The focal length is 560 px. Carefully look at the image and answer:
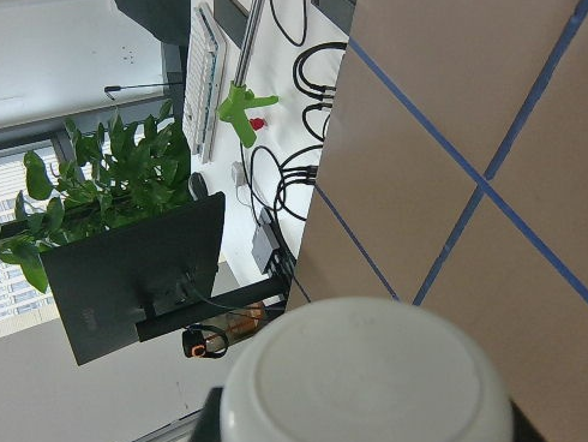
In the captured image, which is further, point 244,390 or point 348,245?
point 348,245

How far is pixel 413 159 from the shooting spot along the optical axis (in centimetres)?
58.5

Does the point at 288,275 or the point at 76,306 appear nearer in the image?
the point at 76,306

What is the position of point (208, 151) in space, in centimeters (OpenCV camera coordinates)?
(-22.1, -17.8, 144.5)

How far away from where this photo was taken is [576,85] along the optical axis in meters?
0.391

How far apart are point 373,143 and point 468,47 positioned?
7.52 inches

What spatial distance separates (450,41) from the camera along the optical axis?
1.598ft

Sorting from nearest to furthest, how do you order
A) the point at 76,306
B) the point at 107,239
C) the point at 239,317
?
the point at 107,239
the point at 76,306
the point at 239,317

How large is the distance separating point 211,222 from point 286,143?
20.1 cm

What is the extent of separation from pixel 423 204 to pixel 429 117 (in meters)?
0.099

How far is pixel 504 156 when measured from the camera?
0.473 metres

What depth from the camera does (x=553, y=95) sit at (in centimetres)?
41.0

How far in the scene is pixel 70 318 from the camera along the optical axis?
106.0 cm

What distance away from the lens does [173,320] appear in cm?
112.8

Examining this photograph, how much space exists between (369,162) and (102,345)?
809 millimetres

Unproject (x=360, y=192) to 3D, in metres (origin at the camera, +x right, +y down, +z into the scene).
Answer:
(0.084, -0.036, 0.701)

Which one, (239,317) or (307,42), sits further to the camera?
(239,317)

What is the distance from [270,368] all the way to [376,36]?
51.4 cm

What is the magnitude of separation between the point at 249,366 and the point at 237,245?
1.356 meters

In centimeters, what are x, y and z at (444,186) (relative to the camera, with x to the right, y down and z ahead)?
(15.1, -3.4, 55.4)

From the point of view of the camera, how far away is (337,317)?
0.451 feet

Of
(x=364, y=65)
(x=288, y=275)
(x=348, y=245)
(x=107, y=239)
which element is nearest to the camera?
(x=364, y=65)

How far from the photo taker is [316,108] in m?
0.792
